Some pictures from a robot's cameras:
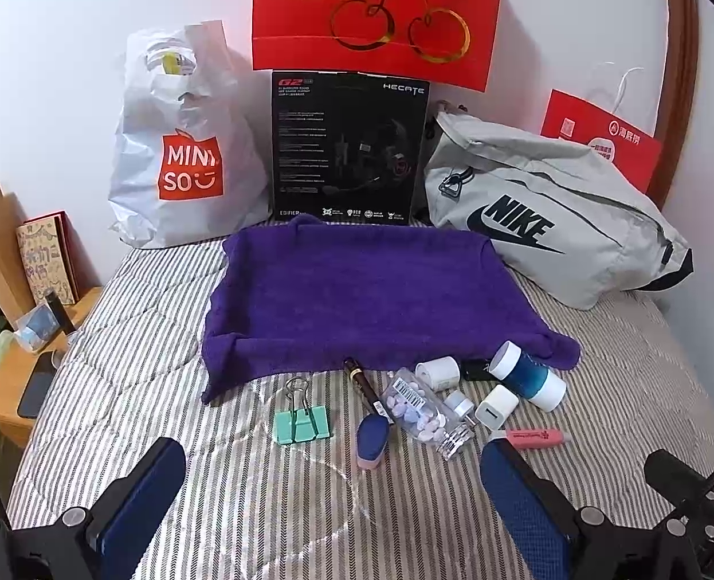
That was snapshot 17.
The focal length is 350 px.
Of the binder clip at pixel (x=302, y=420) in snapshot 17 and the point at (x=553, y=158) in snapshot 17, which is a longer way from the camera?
The point at (x=553, y=158) in snapshot 17 is the farther one.
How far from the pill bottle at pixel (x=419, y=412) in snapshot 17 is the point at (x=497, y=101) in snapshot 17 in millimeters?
Just about 523 mm.
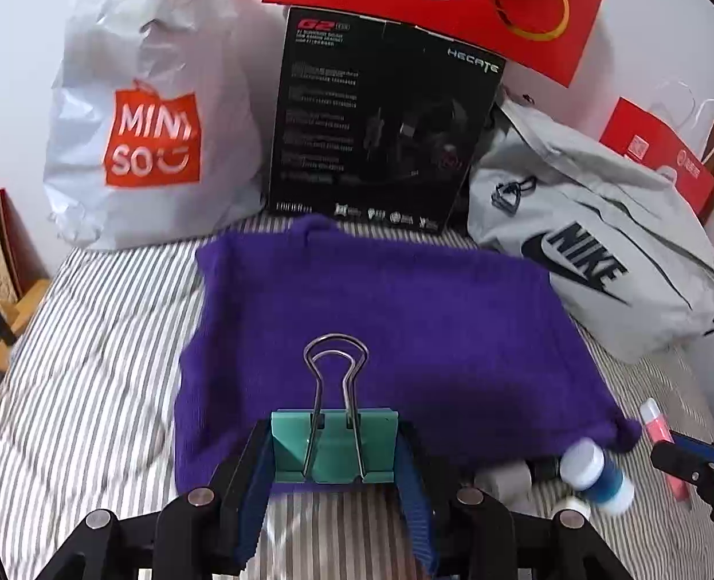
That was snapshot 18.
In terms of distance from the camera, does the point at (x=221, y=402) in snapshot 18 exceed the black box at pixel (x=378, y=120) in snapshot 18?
no
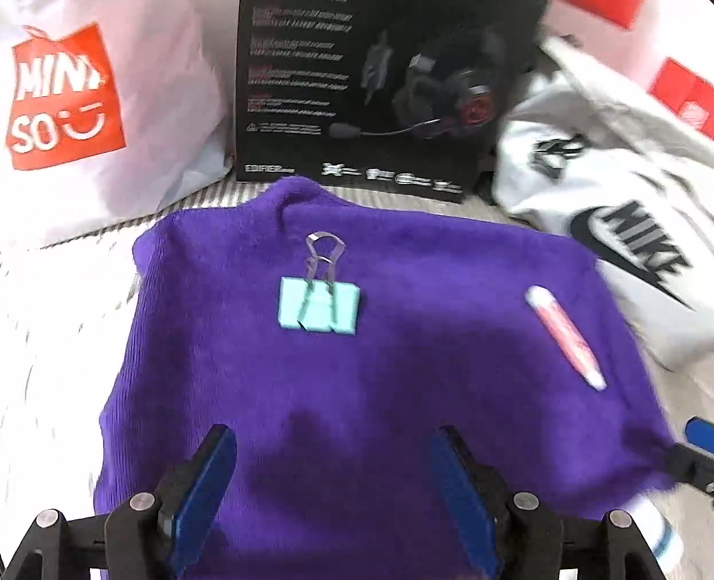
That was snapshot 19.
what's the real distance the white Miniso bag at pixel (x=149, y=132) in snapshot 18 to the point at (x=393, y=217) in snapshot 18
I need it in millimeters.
~271 mm
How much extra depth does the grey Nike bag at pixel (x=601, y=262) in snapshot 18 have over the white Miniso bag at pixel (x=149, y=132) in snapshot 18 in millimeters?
About 96 mm.
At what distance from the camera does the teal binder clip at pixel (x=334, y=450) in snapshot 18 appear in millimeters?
Around 103 mm.
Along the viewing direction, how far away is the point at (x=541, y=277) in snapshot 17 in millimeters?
About 439 mm from the camera.
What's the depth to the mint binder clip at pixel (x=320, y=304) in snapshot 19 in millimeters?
The mint binder clip at pixel (x=320, y=304) in snapshot 19 sits about 193 mm away.
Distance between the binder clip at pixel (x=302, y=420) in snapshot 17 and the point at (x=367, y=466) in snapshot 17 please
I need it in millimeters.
Straight line: 62 mm.
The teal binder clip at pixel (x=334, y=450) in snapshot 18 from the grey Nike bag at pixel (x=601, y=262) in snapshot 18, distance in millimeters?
About 353 mm, straight-line.
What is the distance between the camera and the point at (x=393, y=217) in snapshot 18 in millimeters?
I'd estimate 399 mm.
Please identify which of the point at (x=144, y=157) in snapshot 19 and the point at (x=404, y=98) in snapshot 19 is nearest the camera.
Should be the point at (x=144, y=157) in snapshot 19.
